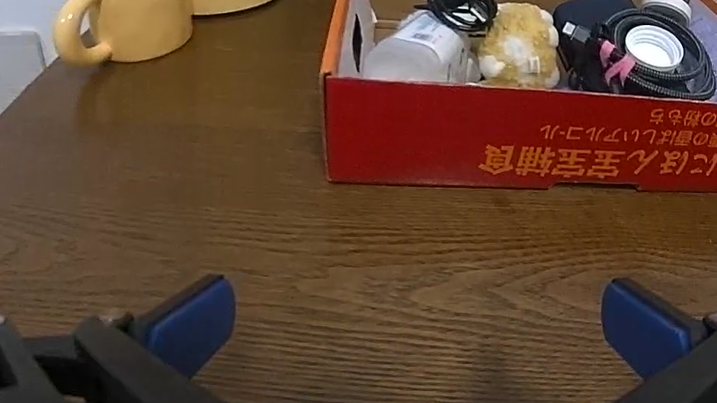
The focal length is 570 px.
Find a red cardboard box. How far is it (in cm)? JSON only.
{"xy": [386, 132], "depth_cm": 30.3}
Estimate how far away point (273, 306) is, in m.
0.253
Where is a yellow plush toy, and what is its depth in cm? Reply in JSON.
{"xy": [517, 53], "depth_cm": 36.3}
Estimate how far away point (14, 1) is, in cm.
78.8
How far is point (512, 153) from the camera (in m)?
0.314
